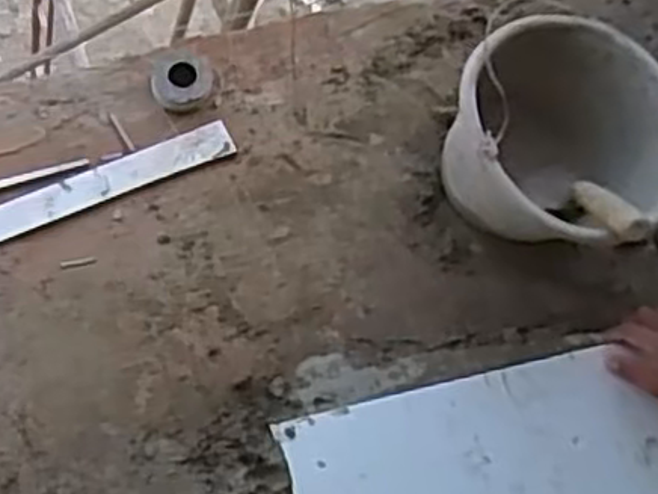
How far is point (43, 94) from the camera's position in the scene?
4.499 ft

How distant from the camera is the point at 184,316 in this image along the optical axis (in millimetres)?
1312

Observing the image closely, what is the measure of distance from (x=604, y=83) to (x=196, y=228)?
55.3 centimetres

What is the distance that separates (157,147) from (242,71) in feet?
0.615

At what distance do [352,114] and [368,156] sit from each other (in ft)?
0.226

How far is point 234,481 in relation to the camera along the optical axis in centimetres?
124.6

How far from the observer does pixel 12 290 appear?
126.2 centimetres

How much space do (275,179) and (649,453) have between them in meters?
0.580

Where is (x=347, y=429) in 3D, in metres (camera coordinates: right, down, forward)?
(0.013, 0.229, 1.289)

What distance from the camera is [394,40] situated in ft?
5.022

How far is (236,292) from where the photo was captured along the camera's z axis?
1339 millimetres

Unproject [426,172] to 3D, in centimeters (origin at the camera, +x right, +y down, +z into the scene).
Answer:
(12.6, -10.8, 148.2)

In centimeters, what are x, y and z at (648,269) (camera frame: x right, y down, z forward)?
(41.2, 2.7, 150.3)

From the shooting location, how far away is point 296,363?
1.324 m

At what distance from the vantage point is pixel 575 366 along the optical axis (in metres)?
1.408

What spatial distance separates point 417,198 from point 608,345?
11.97 inches

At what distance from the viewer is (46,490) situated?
1189 mm

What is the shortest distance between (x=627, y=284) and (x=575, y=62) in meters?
0.311
